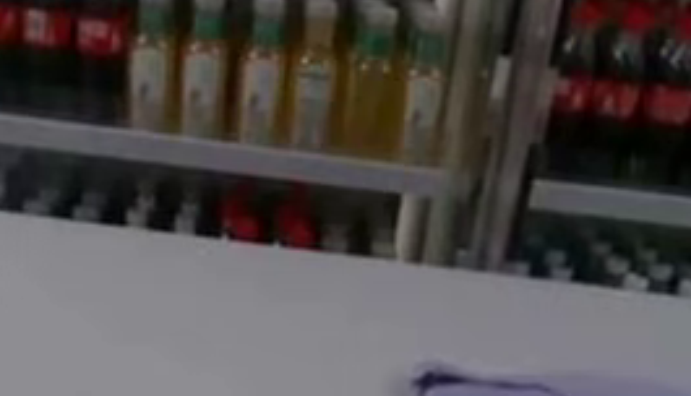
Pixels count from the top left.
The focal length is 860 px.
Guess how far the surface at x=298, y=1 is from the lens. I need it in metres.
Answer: The surface at x=298, y=1 sits 1.166m from the camera.
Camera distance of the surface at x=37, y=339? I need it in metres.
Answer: From the viewpoint of this photo, the surface at x=37, y=339 is 0.449m away.
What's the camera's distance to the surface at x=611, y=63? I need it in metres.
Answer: From the lens, the surface at x=611, y=63 is about 1.182m away.
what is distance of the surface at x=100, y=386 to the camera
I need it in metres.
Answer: Relative to the camera, the surface at x=100, y=386 sits at a depth of 0.420m.
